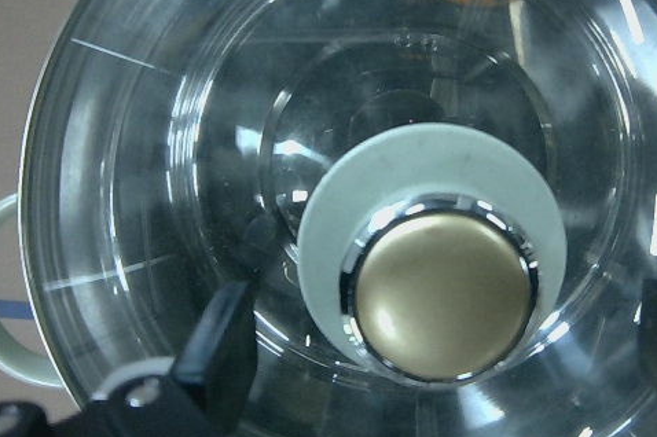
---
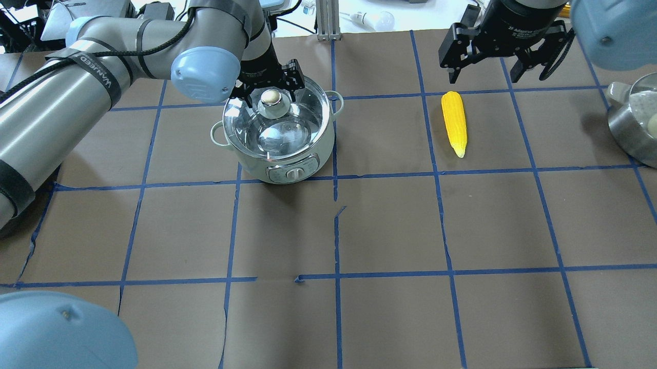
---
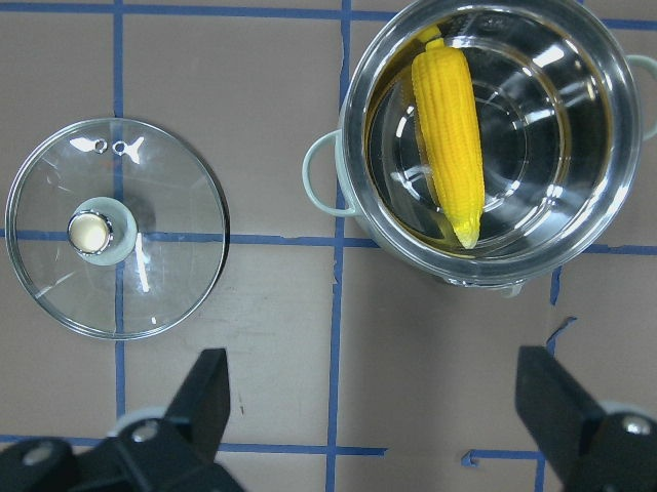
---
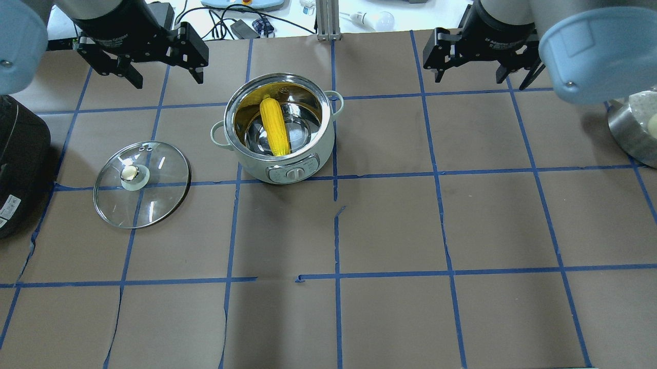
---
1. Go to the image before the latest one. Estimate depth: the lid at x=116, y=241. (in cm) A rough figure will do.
47 cm
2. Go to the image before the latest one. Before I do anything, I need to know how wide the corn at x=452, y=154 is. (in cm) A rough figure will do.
5 cm
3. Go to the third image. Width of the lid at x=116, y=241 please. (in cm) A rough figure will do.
24 cm
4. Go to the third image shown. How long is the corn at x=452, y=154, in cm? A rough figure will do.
19 cm
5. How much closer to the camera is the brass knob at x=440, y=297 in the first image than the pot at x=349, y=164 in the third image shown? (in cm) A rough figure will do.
24 cm
